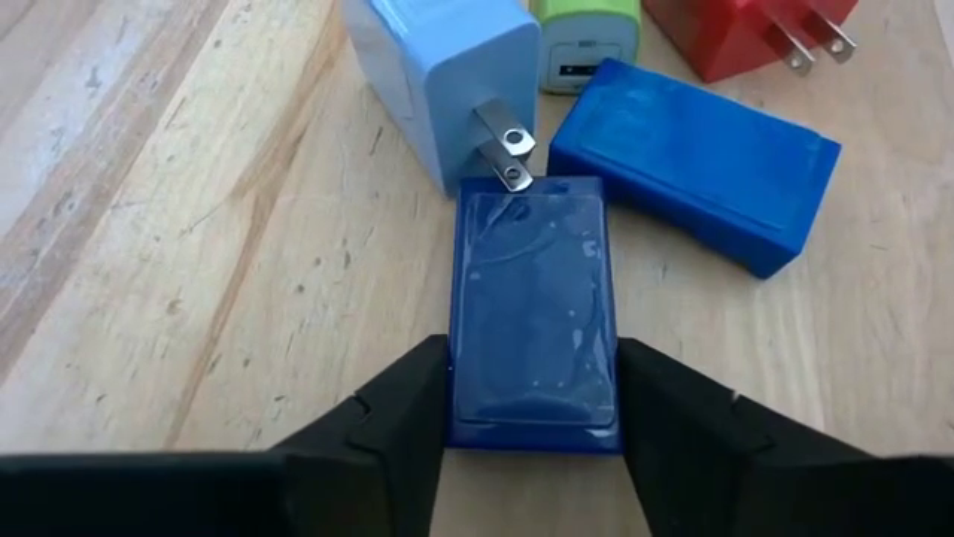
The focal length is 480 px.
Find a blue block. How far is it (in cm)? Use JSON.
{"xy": [720, 169], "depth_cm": 11.0}
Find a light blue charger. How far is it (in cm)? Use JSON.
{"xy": [449, 51], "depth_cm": 9.2}
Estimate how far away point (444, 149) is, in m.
0.11
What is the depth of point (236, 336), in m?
0.12
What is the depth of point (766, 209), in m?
0.11
